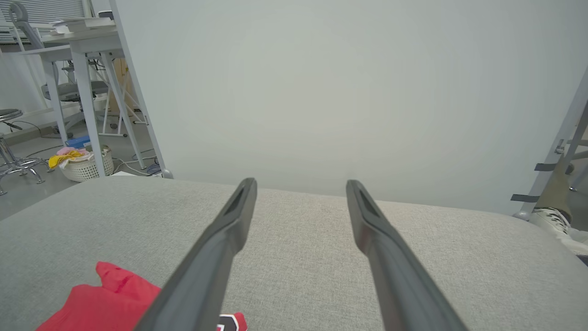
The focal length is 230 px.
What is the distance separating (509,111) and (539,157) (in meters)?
0.15

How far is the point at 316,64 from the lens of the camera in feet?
1.84

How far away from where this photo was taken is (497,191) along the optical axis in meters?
0.58

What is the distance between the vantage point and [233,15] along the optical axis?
56.3 centimetres

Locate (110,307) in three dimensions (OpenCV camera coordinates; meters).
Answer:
(-0.187, 0.148, 0.223)

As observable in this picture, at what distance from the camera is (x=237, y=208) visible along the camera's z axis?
8.8 centimetres

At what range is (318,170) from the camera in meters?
0.70

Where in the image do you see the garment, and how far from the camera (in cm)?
(106,299), 22.9 cm

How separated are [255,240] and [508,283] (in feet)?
1.13

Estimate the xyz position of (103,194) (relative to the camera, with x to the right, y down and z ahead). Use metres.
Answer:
(-0.431, 0.070, 0.501)

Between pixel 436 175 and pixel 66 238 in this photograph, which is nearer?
pixel 66 238

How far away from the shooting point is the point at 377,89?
551mm

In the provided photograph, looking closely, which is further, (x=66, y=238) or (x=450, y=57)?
(x=450, y=57)

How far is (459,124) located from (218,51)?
650 millimetres

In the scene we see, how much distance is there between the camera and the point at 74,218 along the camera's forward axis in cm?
42.0

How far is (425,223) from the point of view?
384 mm

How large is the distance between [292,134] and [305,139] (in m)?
0.04

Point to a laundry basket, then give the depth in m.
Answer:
(84,166), 1.290 m

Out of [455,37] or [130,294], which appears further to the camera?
[455,37]
